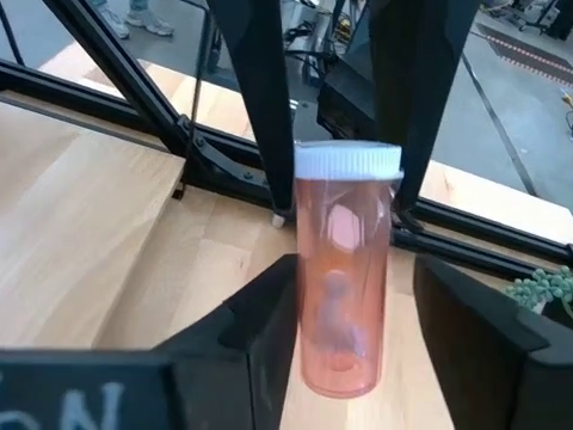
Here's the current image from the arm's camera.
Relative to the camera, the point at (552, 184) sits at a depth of 2.30 meters.
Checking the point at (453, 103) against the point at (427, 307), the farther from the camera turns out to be the point at (453, 103).
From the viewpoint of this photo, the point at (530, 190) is 2.18 meters away.
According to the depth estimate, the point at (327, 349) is 0.09 meters from the camera.
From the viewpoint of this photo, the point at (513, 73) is 3.58 meters away.
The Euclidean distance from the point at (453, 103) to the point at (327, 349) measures 2.97 meters.
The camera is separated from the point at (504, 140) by 2.51 meters.
